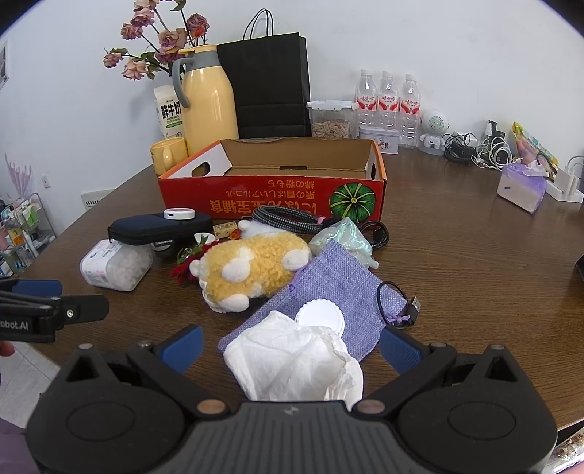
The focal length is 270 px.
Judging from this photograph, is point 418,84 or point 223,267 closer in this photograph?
point 223,267

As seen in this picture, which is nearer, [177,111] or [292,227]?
[292,227]

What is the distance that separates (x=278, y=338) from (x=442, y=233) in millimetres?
281

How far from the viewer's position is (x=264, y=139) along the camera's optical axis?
1.716ft

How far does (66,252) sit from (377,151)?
1.889 ft

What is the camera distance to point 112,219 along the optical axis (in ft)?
1.46

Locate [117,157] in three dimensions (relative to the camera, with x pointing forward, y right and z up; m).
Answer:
(0.940, -0.763, 0.462)

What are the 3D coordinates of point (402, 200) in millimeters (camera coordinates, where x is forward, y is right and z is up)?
(420, 184, 104)

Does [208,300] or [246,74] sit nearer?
[208,300]

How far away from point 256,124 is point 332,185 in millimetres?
487

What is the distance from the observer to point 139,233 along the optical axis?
26.0 cm

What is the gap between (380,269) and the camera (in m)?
0.29

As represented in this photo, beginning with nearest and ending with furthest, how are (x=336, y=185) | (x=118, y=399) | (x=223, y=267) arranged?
(x=118, y=399) → (x=223, y=267) → (x=336, y=185)

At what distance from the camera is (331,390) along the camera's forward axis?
16.6 cm

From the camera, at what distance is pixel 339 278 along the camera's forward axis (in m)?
0.23

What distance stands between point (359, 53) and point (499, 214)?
57.6cm

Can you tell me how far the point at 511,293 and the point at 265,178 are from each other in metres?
0.34

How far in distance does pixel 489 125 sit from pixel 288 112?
60.9 centimetres

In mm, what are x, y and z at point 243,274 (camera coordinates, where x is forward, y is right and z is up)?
(207, -38, -9)

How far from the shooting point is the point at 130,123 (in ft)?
2.73

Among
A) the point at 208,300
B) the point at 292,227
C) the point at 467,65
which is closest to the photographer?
the point at 208,300

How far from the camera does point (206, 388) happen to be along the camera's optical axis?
0.633 feet

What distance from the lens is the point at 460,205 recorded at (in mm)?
407
